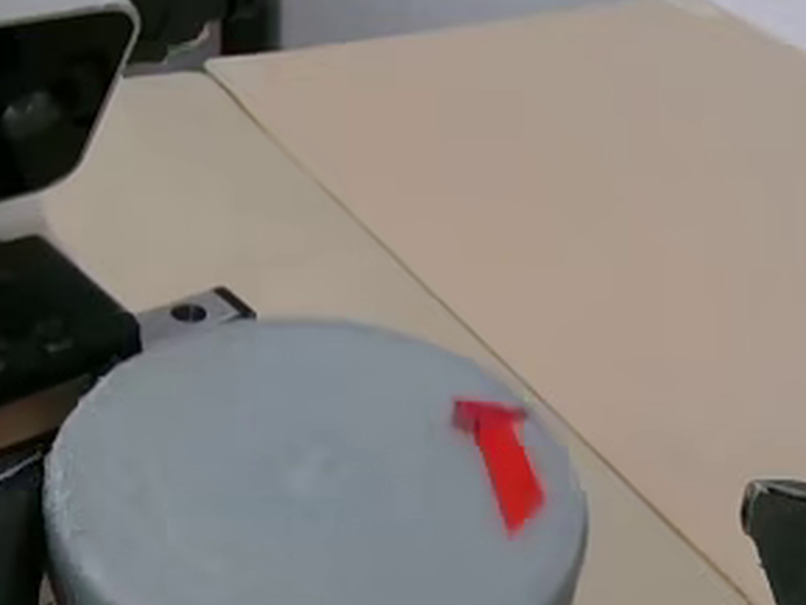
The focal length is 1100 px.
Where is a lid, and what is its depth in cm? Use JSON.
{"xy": [506, 464], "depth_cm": 10.0}
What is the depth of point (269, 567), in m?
0.089
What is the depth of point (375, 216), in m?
0.568
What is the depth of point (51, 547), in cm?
9.4
